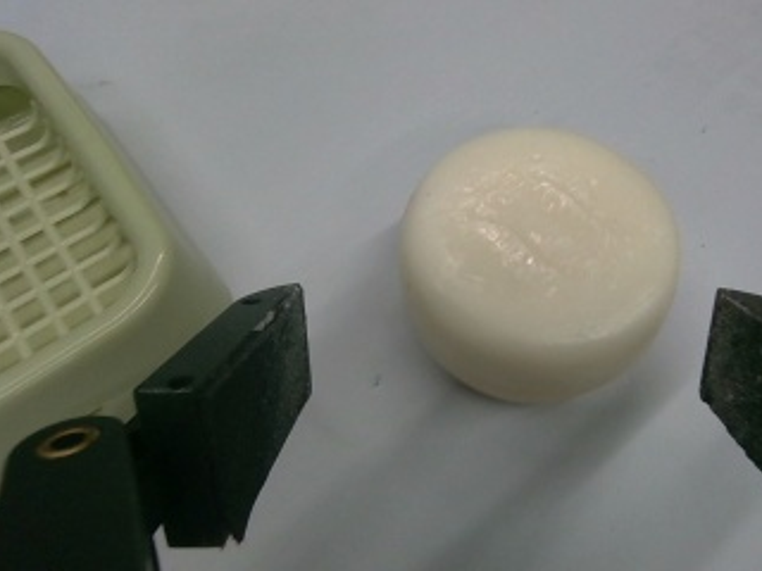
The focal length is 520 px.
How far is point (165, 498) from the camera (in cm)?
6.3
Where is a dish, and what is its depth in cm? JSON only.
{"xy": [51, 270], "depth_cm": 13.2}
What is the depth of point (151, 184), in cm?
16.5
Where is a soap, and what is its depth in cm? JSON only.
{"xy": [541, 260], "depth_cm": 11.2}
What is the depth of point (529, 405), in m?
0.133
